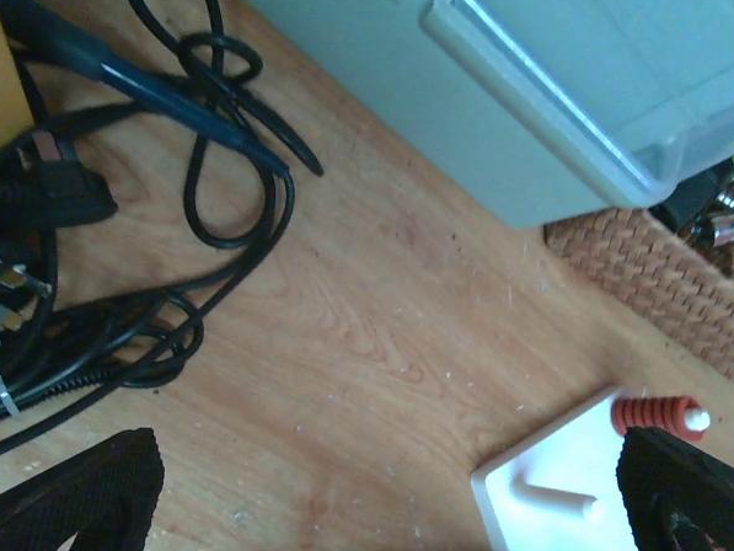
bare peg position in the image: x=555, y=496
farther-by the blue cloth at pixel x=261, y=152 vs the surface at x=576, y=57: Blue cloth not visible
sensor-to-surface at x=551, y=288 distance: 370 mm
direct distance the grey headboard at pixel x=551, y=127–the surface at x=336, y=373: No grey headboard in this image
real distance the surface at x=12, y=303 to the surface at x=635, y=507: 227 mm
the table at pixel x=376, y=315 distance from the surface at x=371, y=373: 35 mm
